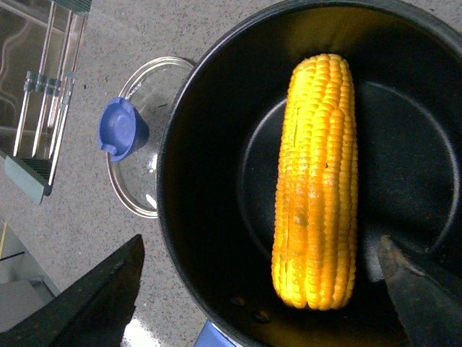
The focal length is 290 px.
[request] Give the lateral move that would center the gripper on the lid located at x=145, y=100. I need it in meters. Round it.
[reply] 0.11 m left
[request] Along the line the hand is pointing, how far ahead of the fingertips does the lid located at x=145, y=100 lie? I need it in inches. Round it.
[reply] Approximately 10 in
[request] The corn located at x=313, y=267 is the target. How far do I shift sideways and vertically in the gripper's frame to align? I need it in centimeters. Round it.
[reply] 4 cm right, 6 cm down
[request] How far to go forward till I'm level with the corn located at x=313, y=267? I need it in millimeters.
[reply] Approximately 39 mm
